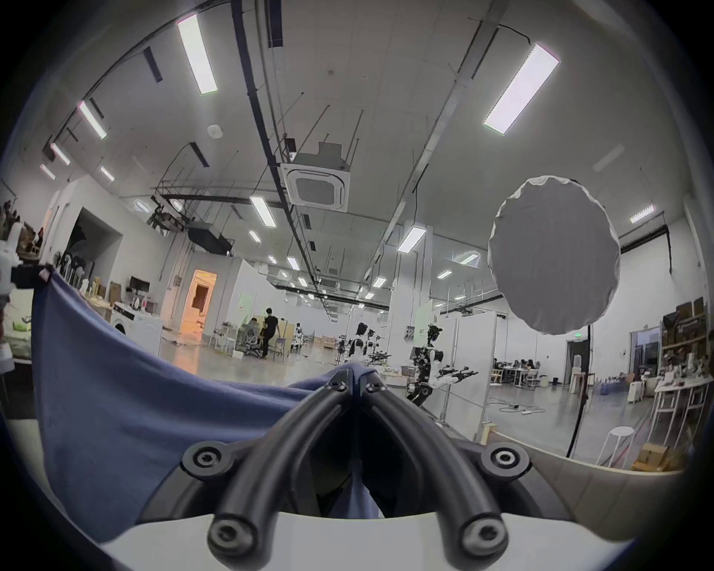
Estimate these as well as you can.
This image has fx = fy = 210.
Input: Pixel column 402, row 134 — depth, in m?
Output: It's roughly 3.68m from the lens.
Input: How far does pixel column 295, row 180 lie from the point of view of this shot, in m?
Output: 2.91m, roughly.
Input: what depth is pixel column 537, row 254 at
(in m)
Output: The depth is 0.84m.
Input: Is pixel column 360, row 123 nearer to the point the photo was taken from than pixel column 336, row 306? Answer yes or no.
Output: yes
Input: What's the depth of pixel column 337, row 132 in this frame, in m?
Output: Close to 3.90m.
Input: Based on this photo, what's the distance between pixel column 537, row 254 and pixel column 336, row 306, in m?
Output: About 7.87m apart.
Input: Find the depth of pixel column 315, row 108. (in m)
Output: Around 3.31m.
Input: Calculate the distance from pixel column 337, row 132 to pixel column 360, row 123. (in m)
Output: About 0.61m.
